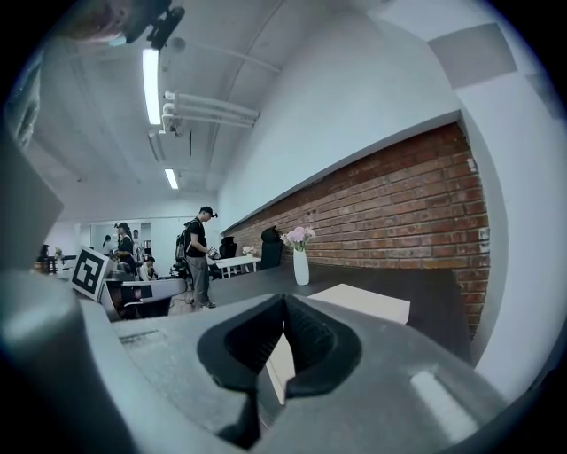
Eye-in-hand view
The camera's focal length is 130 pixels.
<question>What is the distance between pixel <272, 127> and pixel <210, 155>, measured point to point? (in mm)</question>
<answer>2384 mm.</answer>
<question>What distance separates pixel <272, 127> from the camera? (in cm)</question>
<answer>136.5 cm.</answer>
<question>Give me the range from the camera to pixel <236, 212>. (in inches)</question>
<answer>99.5 in.</answer>
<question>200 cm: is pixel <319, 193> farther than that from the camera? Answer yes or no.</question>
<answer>No.</answer>
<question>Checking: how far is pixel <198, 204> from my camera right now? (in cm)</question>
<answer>448.5 cm.</answer>
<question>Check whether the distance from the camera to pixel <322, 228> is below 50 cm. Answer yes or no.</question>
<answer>No.</answer>
